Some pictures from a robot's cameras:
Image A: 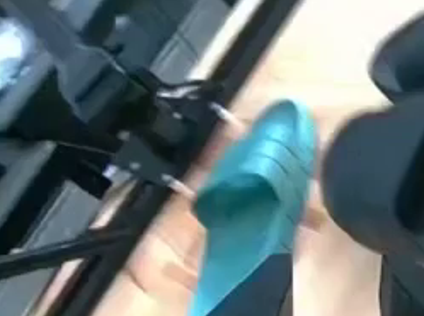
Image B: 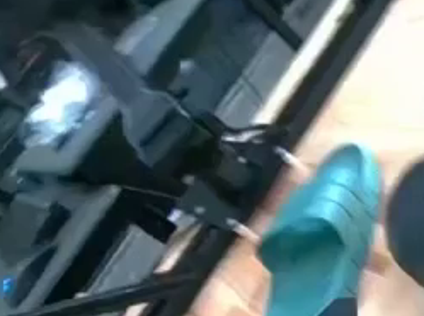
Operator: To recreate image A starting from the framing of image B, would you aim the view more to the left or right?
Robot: right
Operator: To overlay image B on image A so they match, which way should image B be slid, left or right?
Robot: left
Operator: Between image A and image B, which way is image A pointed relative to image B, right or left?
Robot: right
